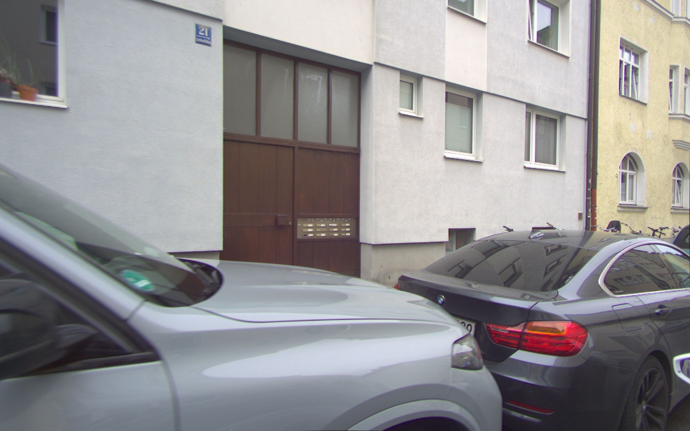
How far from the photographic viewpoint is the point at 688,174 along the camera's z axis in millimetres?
13645

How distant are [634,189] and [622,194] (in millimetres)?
510

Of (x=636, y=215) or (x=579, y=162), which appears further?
(x=636, y=215)

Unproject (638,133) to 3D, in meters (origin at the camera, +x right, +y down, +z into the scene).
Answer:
(9.44, -2.63, 11.47)

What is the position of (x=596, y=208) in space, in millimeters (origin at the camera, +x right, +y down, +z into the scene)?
(7159, -258, 10182)

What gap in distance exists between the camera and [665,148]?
1252 centimetres

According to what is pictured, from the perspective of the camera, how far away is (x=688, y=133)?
1351cm

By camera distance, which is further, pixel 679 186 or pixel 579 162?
pixel 679 186

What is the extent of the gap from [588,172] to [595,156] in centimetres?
70

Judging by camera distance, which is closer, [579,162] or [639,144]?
[579,162]

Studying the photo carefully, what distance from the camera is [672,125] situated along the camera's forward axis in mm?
12573

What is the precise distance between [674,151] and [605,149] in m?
5.06

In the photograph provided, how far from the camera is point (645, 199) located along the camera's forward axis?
11.8 metres

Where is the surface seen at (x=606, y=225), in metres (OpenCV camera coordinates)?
(7.24, 0.20, 9.92)

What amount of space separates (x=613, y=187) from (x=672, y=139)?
4.40m

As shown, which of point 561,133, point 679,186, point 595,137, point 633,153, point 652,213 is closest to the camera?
point 561,133

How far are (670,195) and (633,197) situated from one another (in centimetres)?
327

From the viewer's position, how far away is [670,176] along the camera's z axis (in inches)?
527

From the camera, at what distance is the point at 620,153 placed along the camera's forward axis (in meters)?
11.3

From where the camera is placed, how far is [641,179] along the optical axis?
1162cm

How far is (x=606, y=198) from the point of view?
10.5 meters

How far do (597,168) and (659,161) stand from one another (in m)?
4.30

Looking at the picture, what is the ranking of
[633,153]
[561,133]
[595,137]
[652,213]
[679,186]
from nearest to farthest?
[561,133] → [595,137] → [633,153] → [652,213] → [679,186]
